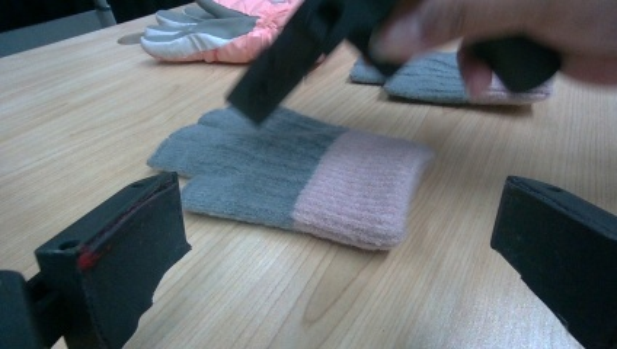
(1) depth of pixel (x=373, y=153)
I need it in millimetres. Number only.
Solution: 175
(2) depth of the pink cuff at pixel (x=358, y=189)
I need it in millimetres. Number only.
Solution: 155
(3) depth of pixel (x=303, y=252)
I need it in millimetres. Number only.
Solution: 151
